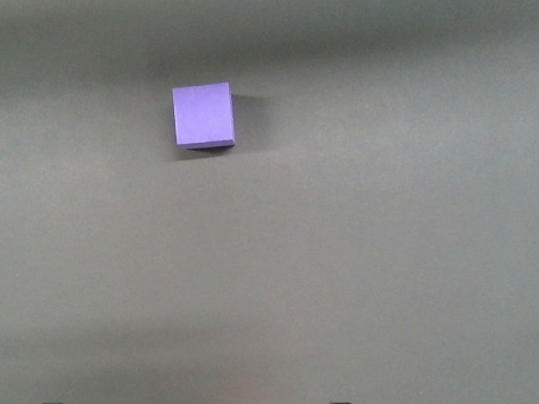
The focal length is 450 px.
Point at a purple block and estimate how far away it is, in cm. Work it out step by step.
Pixel: (203, 108)
Edges: (200, 86), (207, 148)
Size in pixels = sqrt((207 - 200)^2 + (148 - 86)^2) = 62 px
True size ≈ 6.7 cm
Depth = focal length * true size / size in pixels = 450 * 6.7 / 62 = 48.6 cm
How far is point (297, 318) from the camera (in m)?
0.569
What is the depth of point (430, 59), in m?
0.511
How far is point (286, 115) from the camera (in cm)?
53.4
